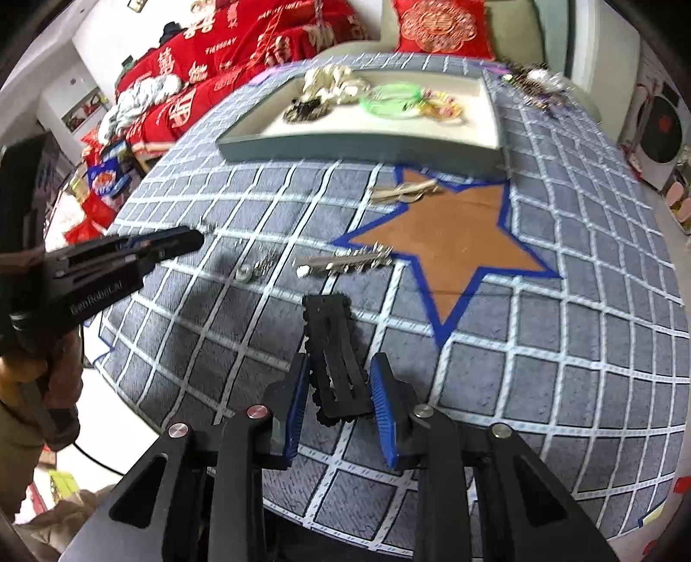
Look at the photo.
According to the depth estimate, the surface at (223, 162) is 27.7 cm from the camera.
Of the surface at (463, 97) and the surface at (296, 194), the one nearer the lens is the surface at (296, 194).
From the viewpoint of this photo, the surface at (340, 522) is 10.5 cm away.
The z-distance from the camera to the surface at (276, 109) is 31.3 cm.
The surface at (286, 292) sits 17.6 cm from the camera.
